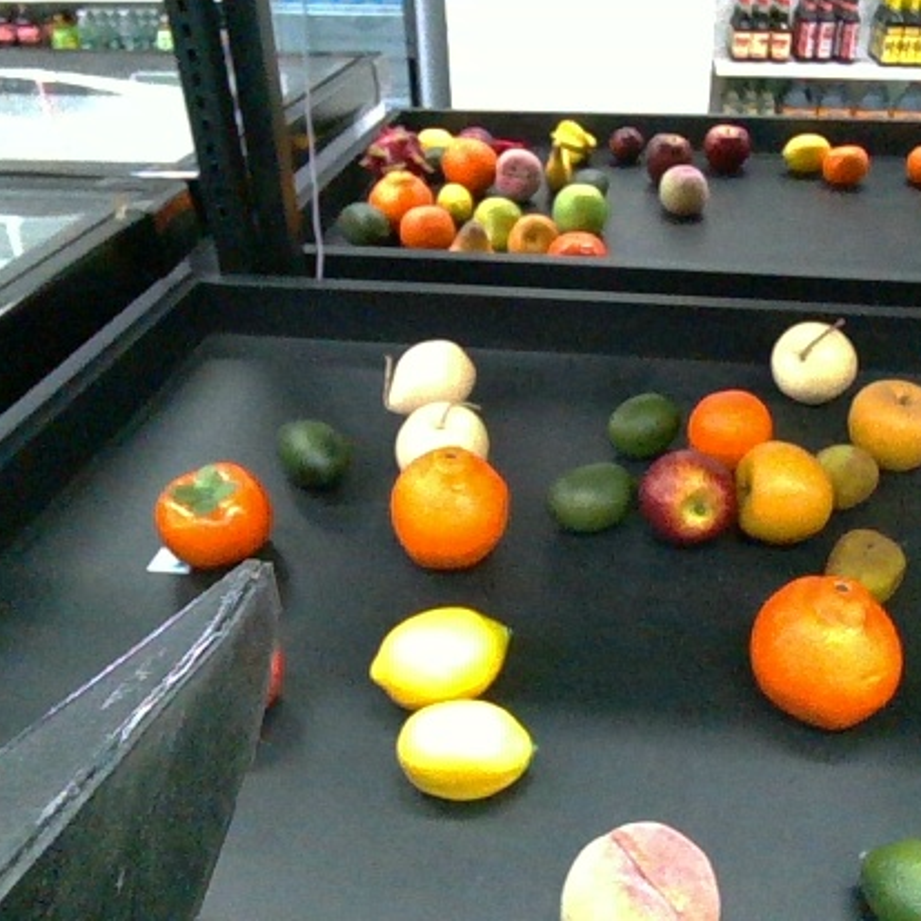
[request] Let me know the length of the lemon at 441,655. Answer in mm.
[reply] close to 97 millimetres
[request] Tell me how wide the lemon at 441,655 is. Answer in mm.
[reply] 61 millimetres, roughly.
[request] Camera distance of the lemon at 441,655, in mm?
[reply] The lemon at 441,655 sits about 592 millimetres away.
